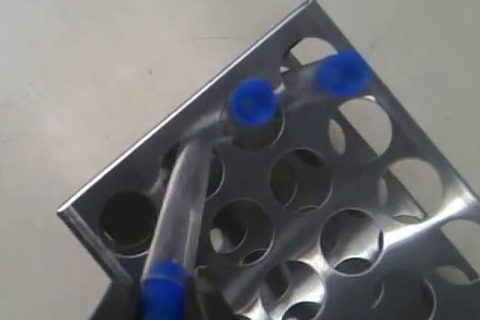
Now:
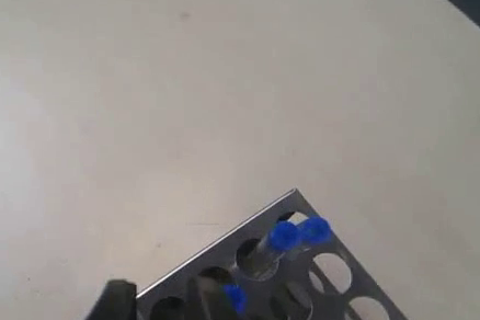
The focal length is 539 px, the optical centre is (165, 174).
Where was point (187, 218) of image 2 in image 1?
[186, 32]
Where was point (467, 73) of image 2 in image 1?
out of view
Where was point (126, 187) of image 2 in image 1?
out of view
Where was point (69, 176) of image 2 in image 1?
out of view
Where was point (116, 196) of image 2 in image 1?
[87, 4]
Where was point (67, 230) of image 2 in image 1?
[24, 55]
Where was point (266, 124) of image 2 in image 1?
out of view
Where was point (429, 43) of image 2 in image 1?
out of view
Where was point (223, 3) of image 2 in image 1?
out of view
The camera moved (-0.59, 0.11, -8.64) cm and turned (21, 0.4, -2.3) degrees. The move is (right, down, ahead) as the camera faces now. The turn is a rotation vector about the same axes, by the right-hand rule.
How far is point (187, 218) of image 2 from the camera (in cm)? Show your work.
Match in image 1: (186, 32)
Lens distortion: small
Corrected for the turn = (186, 32) rotated by (-21, -0.4, 2.3) degrees = (183, 234)
Parallax in y = 234 - 218 = 16 px
Pixels from centre = 234 - 174 = 60 px
Depth = (focal length * move down - pixels from centre * move ahead) / parallax = (539 * 0.11 - 60 * (-8.64)) / 16 = (59.29 - (-518.4)) / 16 = 577.69 / 16 = 36.1 cm
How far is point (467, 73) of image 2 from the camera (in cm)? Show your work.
Match in image 1: out of view, so can't triangulate
Estimated depth ~ 43.6 cm
